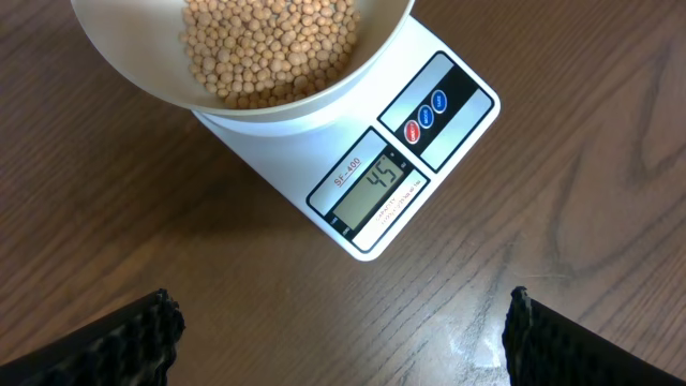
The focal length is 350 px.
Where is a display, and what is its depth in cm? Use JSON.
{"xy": [382, 177], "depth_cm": 23.8}
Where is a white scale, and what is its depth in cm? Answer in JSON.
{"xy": [358, 171], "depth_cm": 23.7}
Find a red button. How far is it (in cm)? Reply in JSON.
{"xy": [413, 133], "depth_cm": 24.2}
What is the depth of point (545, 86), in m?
0.26
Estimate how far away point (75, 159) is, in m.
0.25
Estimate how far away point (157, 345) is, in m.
0.09
